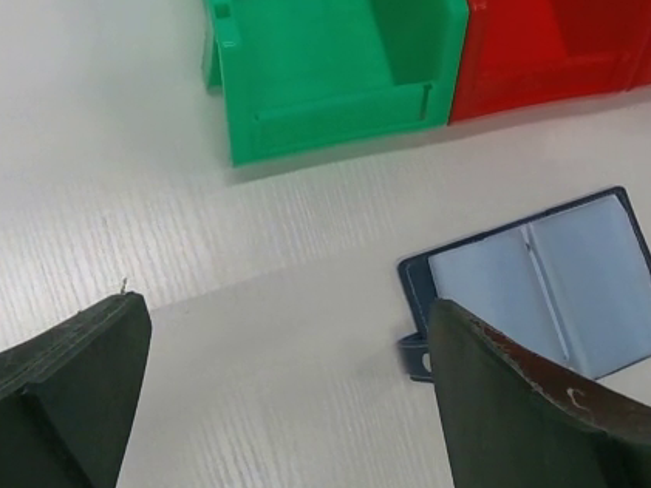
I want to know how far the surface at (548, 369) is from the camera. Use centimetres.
9.9 centimetres

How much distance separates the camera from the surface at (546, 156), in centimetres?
37.4 centimetres

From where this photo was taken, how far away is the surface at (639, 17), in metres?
0.330 metres

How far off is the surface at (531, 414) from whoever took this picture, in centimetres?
8.4 centimetres

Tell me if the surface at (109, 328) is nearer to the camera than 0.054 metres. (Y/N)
N

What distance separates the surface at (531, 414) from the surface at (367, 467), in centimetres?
25.3 centimetres

